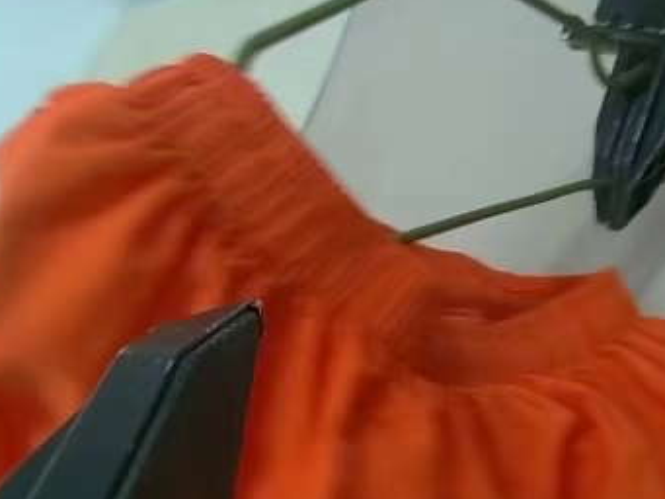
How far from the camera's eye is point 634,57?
322mm

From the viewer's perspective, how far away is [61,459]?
2.73 inches

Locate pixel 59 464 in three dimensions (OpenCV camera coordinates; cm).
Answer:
(-2.3, 1.9, 6.9)

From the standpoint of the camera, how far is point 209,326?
0.091 m

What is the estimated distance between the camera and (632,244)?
14.10 inches

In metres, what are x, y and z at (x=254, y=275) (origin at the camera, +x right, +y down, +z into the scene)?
(-0.020, 0.007, 0.207)

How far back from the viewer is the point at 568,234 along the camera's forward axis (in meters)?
0.385

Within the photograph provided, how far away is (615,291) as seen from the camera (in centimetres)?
31.8

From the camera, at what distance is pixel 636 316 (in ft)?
1.028

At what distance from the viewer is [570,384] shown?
11.38 inches

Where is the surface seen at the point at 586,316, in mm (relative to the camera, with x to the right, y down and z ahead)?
(106, 28, 312)

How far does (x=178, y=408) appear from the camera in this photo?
7.5 cm
